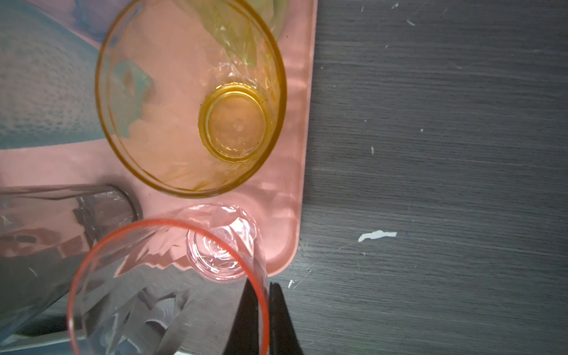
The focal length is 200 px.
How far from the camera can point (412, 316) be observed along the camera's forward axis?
0.185 meters

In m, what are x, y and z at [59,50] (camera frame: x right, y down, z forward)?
(-0.113, -0.064, 0.105)

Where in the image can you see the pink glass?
[172, 286]

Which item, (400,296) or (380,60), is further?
(400,296)

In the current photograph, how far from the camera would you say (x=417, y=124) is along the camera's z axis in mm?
166

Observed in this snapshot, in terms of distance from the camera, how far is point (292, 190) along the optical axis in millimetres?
176

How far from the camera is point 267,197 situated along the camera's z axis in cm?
17.9

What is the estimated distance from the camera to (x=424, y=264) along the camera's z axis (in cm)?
17.9

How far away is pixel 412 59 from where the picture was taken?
0.161m

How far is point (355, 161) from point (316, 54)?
0.091 meters

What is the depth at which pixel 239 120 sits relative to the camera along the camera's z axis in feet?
0.560

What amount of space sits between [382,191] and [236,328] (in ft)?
0.521

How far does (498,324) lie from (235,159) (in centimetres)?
27.6

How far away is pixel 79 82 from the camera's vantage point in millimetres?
115

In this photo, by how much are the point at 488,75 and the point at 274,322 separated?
0.758ft

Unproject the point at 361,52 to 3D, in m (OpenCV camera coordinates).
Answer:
(0.074, -0.098, 0.163)
